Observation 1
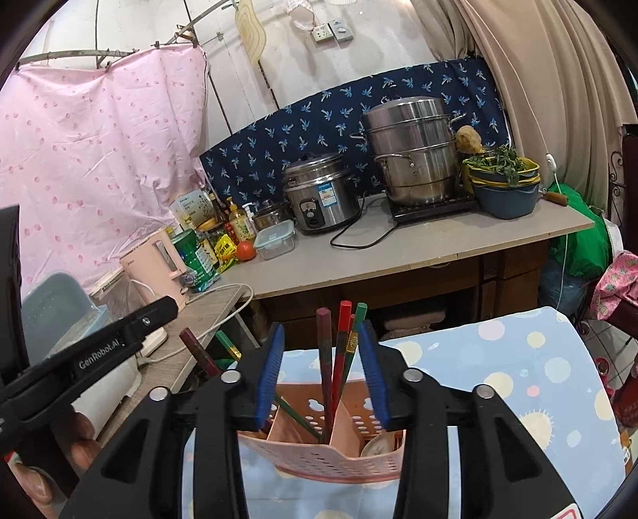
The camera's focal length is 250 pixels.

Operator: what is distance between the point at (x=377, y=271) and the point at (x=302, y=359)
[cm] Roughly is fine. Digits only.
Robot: 26
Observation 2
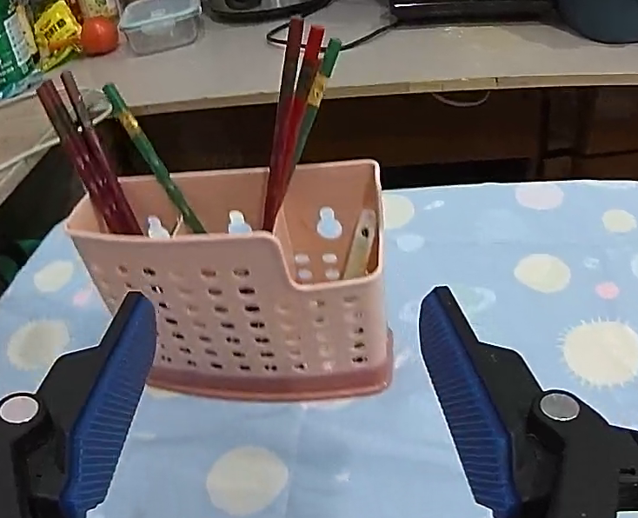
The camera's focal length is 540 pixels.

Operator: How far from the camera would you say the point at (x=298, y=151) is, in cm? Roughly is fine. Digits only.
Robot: 29
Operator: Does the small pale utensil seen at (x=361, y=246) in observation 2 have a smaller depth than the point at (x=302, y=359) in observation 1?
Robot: yes
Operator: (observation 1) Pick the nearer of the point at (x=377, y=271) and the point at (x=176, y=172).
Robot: point at (x=377, y=271)
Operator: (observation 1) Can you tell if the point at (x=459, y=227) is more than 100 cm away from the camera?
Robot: no
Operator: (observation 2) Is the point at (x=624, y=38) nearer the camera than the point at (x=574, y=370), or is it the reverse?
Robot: point at (x=574, y=370)
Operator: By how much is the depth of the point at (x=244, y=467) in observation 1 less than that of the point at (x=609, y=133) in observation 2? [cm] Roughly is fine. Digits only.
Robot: 53
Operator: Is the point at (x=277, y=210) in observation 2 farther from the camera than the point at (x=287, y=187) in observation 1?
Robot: no
